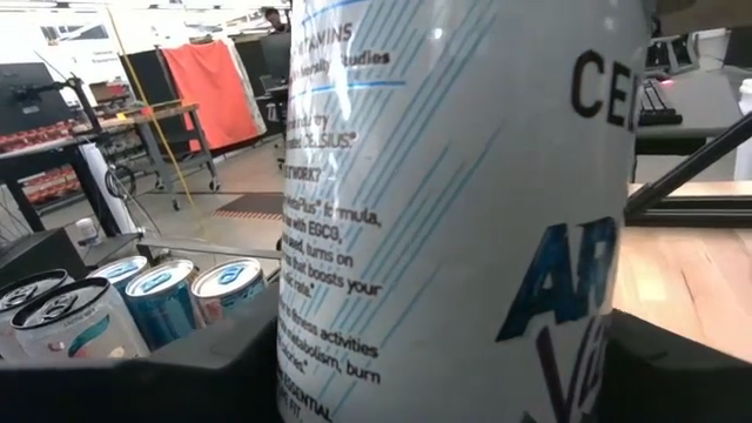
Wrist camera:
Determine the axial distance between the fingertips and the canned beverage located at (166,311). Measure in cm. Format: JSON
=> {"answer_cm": 15.3}
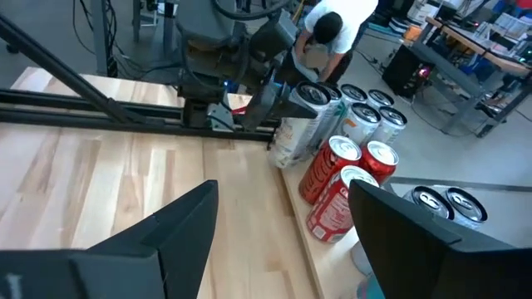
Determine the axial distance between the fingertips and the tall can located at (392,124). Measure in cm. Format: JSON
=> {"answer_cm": 35.0}
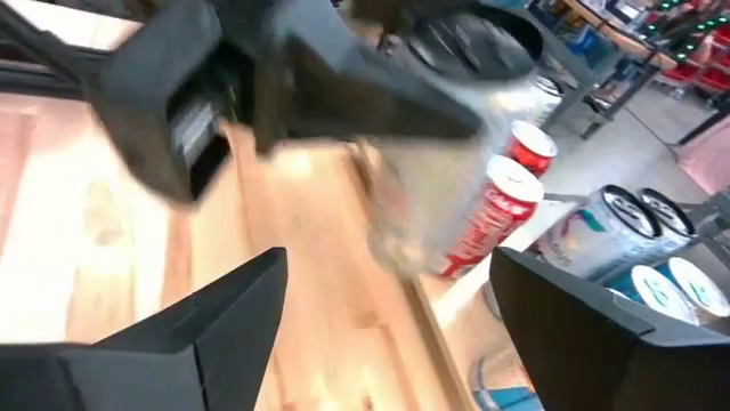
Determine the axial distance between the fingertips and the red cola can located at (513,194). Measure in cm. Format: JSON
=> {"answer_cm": 18.5}
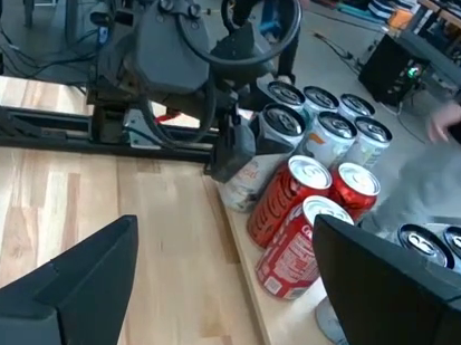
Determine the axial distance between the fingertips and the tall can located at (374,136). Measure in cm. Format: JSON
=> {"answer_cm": 35.9}
